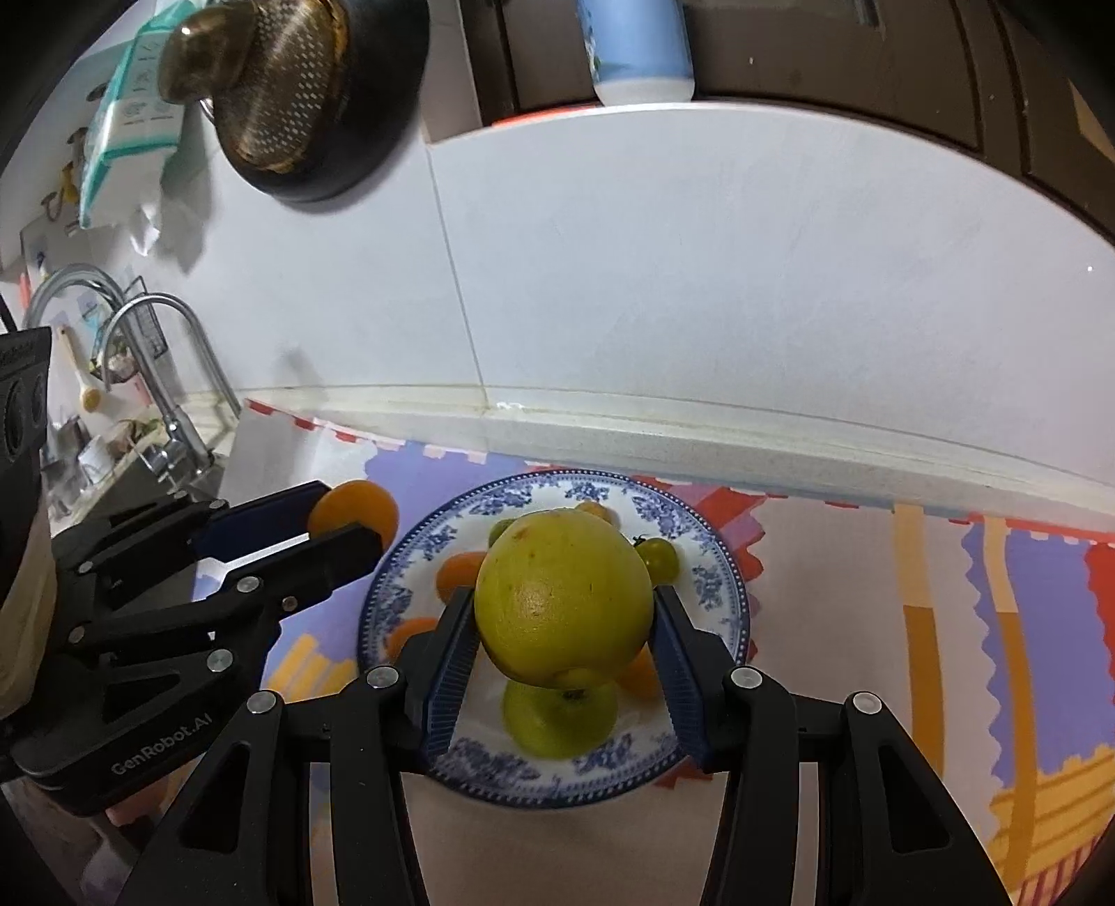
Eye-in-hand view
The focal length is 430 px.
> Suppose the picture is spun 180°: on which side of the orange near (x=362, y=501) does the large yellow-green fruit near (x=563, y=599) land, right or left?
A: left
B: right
A: left
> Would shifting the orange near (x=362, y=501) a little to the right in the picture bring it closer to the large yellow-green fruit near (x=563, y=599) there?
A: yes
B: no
A: yes
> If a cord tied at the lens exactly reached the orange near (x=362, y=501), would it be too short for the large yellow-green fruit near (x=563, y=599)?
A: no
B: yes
A: no
